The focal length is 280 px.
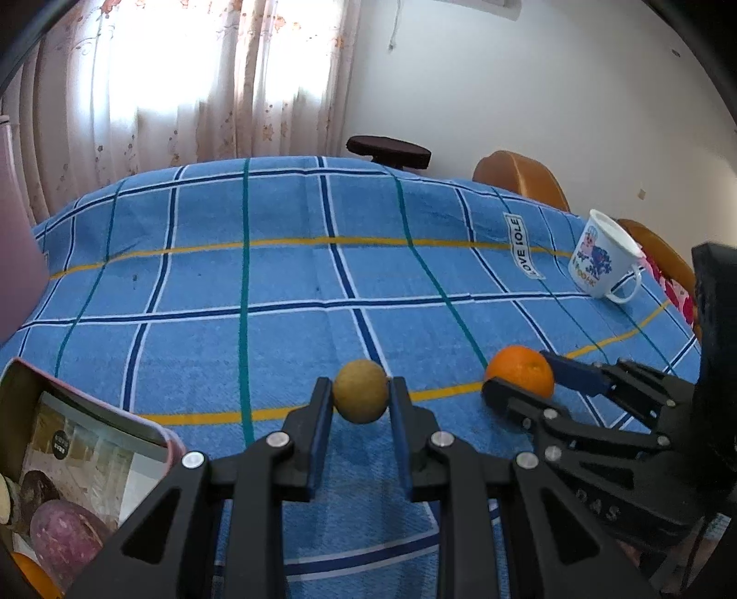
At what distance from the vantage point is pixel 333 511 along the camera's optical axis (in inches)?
4.13

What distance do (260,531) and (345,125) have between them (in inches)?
101.12

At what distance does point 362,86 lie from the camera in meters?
1.762

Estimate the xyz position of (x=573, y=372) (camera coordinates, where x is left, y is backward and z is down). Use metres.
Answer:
(-0.133, -0.136, 0.035)

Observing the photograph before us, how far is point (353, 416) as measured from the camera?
0.108 meters

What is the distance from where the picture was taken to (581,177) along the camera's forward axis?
1.661 meters

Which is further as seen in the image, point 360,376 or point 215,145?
point 215,145

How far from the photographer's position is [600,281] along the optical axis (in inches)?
10.71

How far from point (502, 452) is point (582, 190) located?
2.738 m

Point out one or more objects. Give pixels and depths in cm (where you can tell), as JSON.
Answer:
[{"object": "dark stool", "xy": [389, 149], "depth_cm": 163.2}, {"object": "pink tin box", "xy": [87, 456]}, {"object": "small yellow-green round fruit", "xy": [360, 390], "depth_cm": 10.8}]

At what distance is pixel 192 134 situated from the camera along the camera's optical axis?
813 mm

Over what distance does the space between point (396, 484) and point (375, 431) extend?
0.031m

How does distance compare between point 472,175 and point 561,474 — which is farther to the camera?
point 472,175

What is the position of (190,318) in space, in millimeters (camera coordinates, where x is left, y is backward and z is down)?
(118, -170, 2)

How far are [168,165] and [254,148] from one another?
21.91 inches

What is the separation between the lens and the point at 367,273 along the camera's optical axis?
0.755 feet

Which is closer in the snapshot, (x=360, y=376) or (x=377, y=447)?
(x=360, y=376)

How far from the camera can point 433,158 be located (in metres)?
2.032
